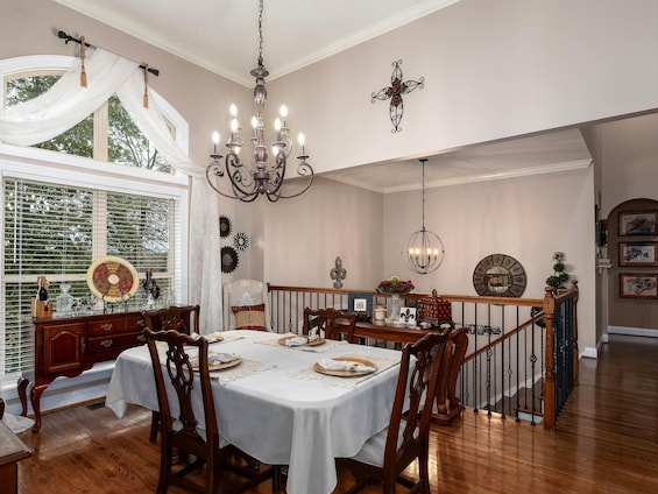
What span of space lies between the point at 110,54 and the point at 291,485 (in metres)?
4.17

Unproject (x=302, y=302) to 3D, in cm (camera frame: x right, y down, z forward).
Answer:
(-39, 81, 582)

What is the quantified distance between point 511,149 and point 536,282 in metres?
2.29

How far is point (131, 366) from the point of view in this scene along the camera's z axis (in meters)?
2.54

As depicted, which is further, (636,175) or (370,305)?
(636,175)

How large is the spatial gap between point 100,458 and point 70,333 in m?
1.09

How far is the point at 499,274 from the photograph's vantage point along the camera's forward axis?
6.52 metres

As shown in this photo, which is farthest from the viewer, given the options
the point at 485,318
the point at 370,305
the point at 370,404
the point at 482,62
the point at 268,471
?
the point at 485,318

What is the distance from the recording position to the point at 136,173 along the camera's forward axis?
4238 millimetres

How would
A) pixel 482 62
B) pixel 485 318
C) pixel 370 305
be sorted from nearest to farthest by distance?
pixel 482 62 < pixel 370 305 < pixel 485 318

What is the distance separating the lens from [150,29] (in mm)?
4207

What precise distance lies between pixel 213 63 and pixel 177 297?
283cm

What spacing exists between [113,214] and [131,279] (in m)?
0.71

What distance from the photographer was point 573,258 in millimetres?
5809

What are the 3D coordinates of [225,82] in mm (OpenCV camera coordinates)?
(-1304, -2075, 5069)

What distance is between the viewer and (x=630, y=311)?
7.51 m

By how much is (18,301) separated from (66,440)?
1.29 metres

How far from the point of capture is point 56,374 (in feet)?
10.7

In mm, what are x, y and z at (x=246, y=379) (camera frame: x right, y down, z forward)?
(-425, 681, 2065)

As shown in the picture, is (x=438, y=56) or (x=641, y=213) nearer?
(x=438, y=56)

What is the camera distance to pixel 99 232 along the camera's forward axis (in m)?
3.99

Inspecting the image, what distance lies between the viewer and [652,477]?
2489mm

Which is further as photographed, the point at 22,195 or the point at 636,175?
the point at 636,175
